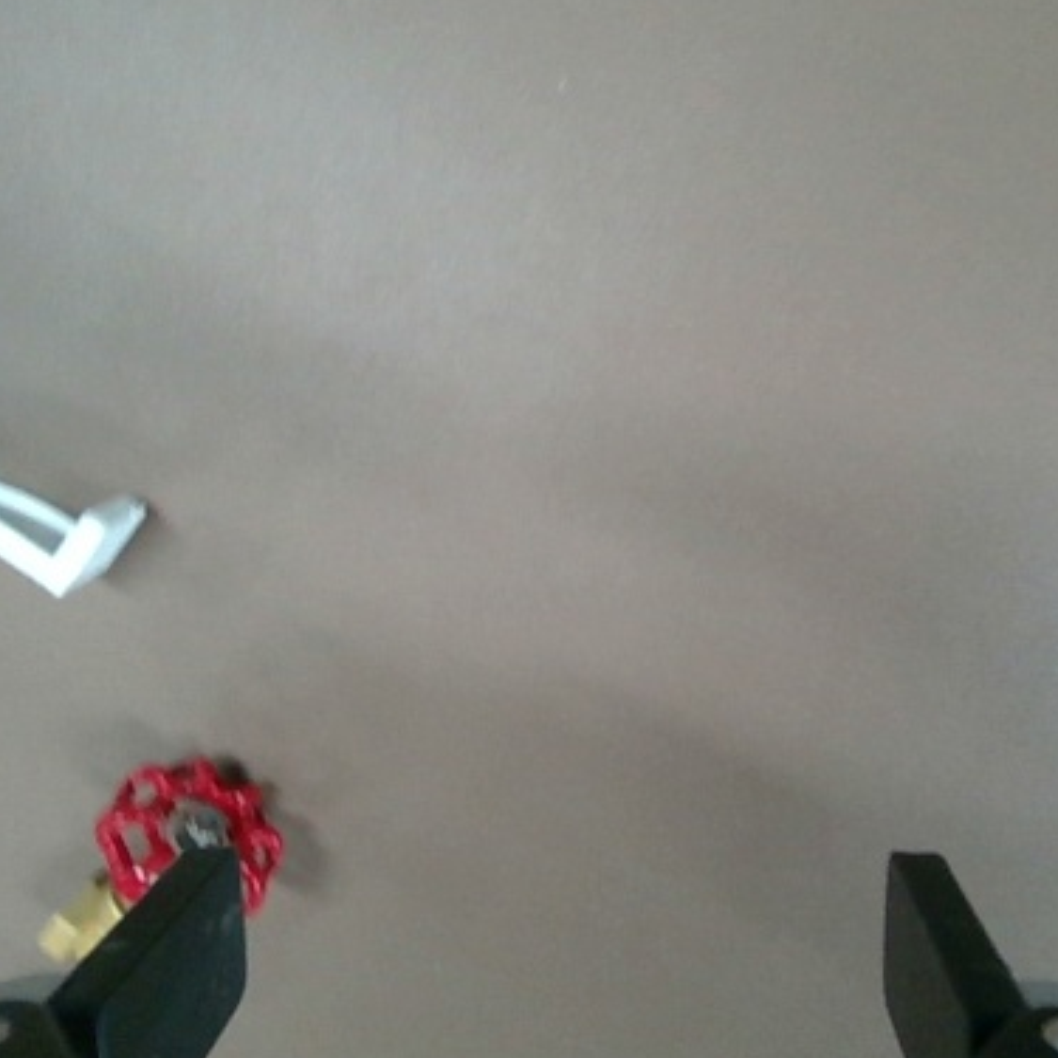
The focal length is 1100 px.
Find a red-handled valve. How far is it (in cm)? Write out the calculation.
Position in the image: (181, 808)
Endpoints: (97, 825), (279, 839)
Size in pixels = √((279 - 97)² + (839 - 825)²) = 183 px
Actual size ≈ 4.9 cm
Distance = focal length · actual size / size in pixels = 1100 · 4.9 / 183 = 29.5 cm
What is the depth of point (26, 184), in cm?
31.6
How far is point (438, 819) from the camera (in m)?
0.33
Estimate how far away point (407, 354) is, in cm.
31.9
